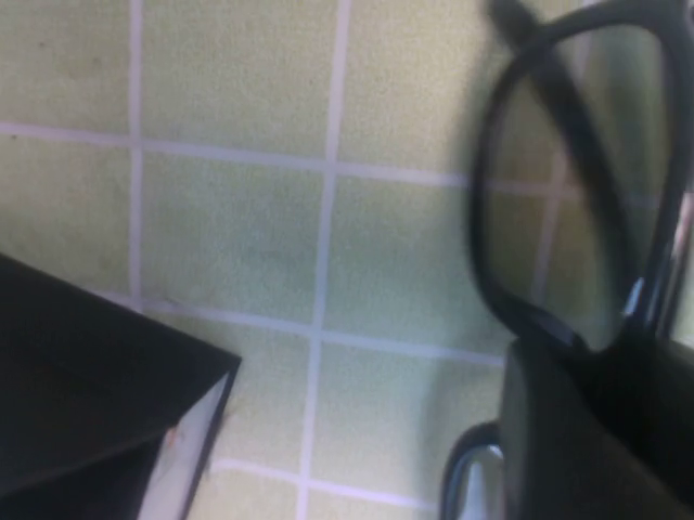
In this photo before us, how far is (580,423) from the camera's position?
0.086 metres

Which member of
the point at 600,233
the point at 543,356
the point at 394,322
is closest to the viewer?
the point at 543,356

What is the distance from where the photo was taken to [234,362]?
0.165 meters

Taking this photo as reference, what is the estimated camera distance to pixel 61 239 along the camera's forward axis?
17.0cm

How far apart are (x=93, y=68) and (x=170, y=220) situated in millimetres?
39

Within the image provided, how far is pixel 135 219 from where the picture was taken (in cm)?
16.3

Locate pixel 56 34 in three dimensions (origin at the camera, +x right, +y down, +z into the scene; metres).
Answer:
(-0.067, -0.056, 0.155)

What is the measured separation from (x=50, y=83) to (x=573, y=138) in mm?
121

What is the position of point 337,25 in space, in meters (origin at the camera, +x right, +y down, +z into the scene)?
(-0.002, -0.052, 0.140)

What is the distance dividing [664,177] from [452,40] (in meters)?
0.051

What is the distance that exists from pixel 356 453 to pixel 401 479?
0.044 ft

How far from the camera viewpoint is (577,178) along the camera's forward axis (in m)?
0.136

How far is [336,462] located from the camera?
0.570 feet

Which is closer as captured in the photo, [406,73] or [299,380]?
[406,73]

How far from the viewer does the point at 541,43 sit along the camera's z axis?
0.131m

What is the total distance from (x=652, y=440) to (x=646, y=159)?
5.6 centimetres

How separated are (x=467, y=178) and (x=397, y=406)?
0.060 meters

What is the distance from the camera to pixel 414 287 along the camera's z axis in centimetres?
15.8

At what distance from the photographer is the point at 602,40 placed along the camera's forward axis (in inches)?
5.11

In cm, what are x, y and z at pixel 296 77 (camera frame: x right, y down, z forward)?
(-1.1, -4.3, 14.4)

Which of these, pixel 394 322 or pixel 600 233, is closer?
pixel 600 233

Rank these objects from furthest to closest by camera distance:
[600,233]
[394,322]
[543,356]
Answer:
1. [394,322]
2. [600,233]
3. [543,356]

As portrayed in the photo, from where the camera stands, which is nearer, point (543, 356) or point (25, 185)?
point (543, 356)
